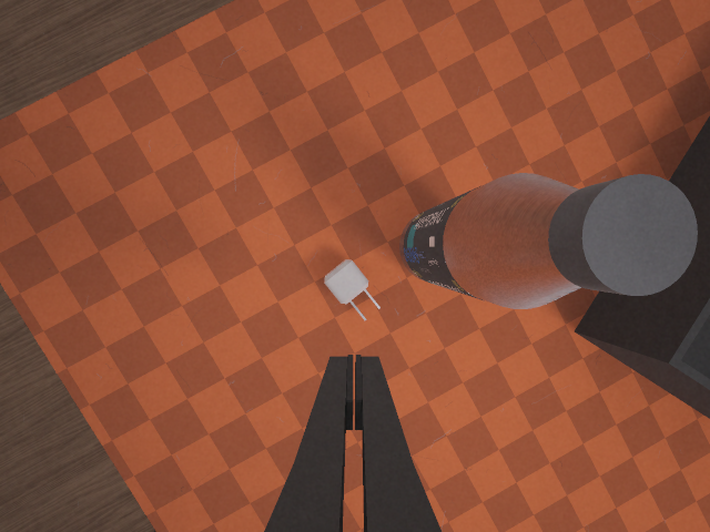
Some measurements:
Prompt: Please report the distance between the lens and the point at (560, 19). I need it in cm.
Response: Depth: 24.9 centimeters.

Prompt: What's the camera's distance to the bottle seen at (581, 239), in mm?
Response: I'd say 82 millimeters.

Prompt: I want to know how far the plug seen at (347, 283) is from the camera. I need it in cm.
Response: Around 22.1 centimeters.

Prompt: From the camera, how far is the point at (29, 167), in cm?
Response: That's 23.1 centimeters.

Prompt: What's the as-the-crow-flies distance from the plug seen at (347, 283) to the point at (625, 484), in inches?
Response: Somewhere around 11.0 inches.

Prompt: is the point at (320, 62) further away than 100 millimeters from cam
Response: yep

